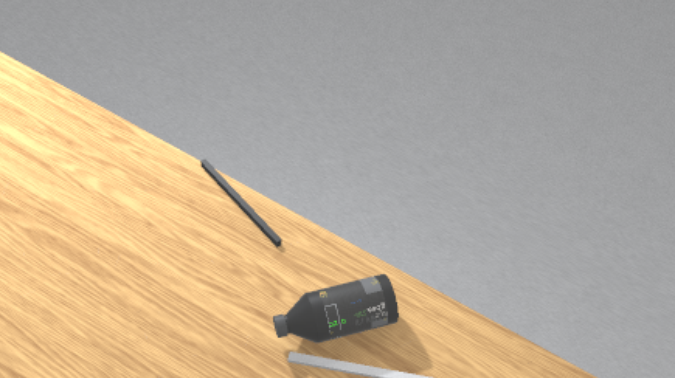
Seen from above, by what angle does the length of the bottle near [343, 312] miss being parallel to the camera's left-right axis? 17 deg
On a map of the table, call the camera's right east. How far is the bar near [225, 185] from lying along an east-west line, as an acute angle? 52 deg
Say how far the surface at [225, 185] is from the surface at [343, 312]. 329 millimeters
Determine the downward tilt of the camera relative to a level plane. 47 deg
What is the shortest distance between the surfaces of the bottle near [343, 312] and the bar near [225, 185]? 125 millimeters
